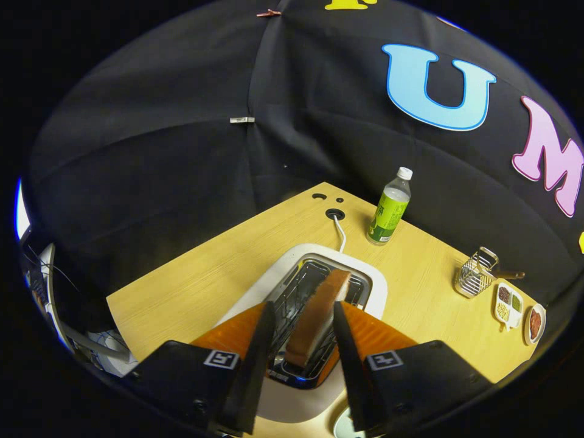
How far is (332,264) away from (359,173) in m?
0.524

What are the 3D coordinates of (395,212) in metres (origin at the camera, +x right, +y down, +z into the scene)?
(0.223, -0.018, 0.394)

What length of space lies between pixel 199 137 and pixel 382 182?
615 millimetres

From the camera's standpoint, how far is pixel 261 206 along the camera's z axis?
87.1 centimetres

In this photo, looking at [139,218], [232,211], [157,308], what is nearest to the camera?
[157,308]

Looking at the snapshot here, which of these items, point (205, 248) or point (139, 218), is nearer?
point (205, 248)

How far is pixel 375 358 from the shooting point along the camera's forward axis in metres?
0.058

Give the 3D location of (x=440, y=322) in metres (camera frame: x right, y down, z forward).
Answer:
(0.293, 0.239, 0.264)

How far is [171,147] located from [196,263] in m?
0.404

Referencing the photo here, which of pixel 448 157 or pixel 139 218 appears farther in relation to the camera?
pixel 139 218

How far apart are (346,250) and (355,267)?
264 millimetres

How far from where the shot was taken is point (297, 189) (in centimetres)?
84.9

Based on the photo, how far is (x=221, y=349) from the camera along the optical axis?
73 millimetres

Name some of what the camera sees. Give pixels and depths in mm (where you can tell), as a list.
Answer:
- bread (319, 317)
- bottle (389, 207): 394 mm
- toaster (313, 286)

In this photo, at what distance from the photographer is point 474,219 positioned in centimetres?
40.5

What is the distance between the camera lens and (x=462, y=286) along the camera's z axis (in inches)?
12.31

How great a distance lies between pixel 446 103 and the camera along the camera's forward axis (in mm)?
316

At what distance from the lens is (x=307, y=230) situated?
49.8cm
